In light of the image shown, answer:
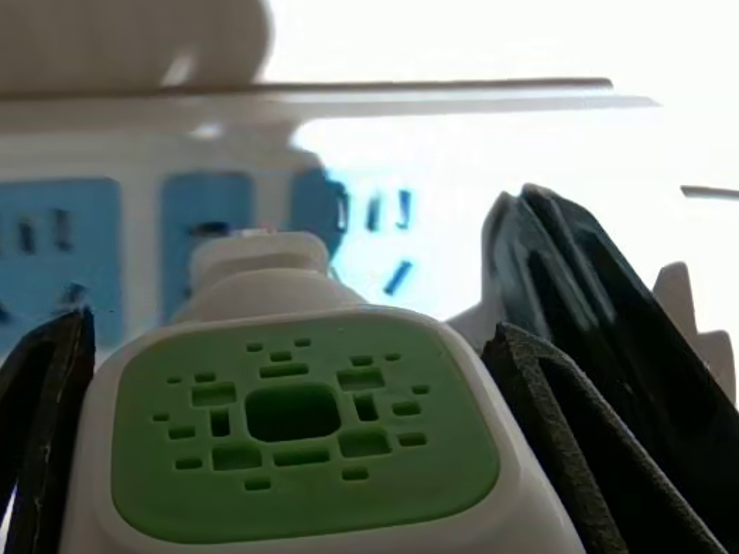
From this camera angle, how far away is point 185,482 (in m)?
0.077

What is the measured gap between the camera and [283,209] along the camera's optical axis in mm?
209

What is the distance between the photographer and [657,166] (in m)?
0.247

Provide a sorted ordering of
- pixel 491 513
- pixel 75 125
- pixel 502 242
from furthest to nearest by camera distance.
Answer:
pixel 502 242, pixel 75 125, pixel 491 513

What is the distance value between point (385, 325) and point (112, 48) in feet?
0.393

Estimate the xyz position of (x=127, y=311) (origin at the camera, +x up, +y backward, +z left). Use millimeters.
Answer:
(-8, -202, 54)

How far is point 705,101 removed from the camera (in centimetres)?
24.7

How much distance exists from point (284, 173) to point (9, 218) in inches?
2.37

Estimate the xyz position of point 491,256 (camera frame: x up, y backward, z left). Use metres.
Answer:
(0.004, -0.234, -0.028)

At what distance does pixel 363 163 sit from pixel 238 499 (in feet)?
0.473

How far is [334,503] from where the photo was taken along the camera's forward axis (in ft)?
0.249

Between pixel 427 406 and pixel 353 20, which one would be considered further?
pixel 353 20

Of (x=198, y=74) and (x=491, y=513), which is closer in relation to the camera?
(x=491, y=513)

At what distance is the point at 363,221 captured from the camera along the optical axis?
21.8cm

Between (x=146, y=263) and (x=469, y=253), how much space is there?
7.9 centimetres

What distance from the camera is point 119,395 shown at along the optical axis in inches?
3.42

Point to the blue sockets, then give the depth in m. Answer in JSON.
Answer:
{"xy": [21, 263], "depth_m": 0.192}

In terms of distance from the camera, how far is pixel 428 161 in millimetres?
219
